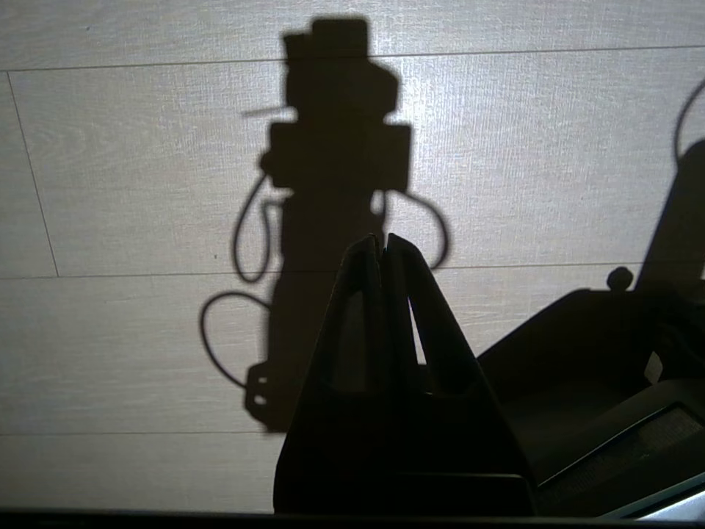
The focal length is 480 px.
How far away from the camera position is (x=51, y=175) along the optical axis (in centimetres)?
44.5

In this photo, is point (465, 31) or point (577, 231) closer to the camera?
point (465, 31)

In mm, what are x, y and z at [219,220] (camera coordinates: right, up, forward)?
(-129, 43, 461)

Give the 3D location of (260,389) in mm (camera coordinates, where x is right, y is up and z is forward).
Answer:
(-103, -138, 526)

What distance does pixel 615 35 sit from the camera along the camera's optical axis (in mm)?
414

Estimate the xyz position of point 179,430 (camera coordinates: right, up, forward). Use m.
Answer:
(-0.202, -0.193, 0.547)

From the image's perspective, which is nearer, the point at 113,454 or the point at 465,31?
the point at 465,31

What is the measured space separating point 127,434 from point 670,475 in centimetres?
52.9

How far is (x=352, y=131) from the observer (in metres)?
0.44

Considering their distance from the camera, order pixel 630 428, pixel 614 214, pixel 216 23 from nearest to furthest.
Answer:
pixel 630 428, pixel 216 23, pixel 614 214

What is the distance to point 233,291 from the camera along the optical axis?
0.49 meters

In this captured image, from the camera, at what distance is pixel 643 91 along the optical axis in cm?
42.9

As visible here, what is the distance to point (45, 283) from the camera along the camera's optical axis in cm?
48.2

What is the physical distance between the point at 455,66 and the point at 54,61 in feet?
1.15

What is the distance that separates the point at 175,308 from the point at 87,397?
16.3 centimetres

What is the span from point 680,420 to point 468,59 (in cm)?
31.7

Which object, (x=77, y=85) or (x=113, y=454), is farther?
(x=113, y=454)

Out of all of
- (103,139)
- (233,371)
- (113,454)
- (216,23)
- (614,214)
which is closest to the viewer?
(216,23)

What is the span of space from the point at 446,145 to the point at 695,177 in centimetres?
23.7

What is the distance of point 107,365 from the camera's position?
0.52 meters

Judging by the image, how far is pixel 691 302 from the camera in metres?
0.49

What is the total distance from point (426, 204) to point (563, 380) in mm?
251

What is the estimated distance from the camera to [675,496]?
0.27m
